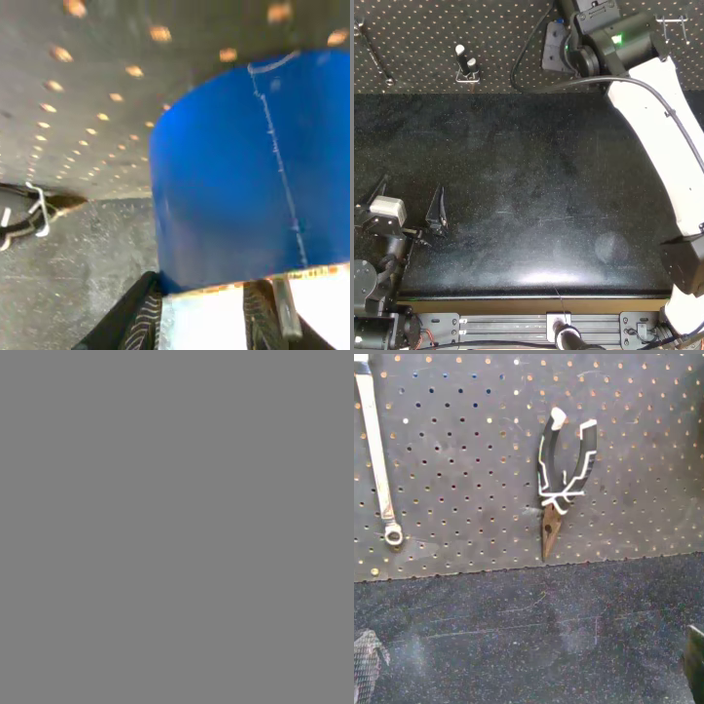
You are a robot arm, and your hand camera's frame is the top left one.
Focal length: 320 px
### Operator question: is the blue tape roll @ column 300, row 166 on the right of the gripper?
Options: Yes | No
Yes

